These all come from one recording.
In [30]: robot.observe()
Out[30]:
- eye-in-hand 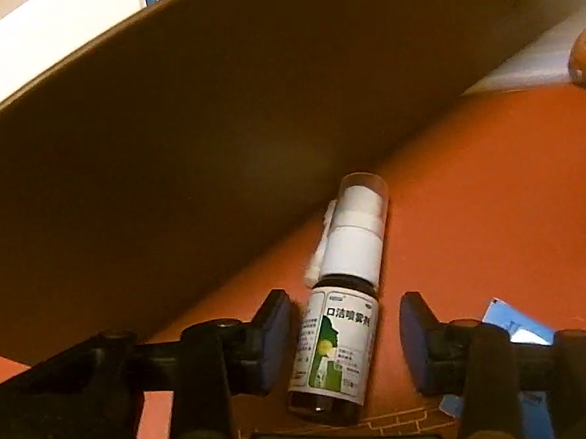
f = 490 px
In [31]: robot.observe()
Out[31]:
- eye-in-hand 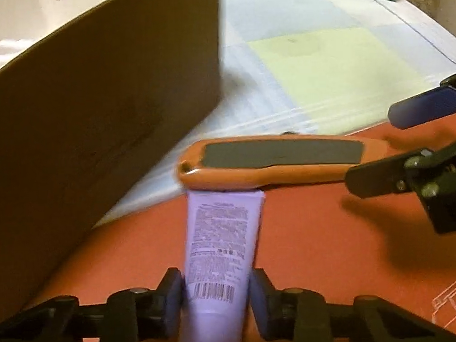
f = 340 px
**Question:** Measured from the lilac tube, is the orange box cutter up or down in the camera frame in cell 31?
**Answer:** up

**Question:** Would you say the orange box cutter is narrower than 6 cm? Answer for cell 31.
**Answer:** yes

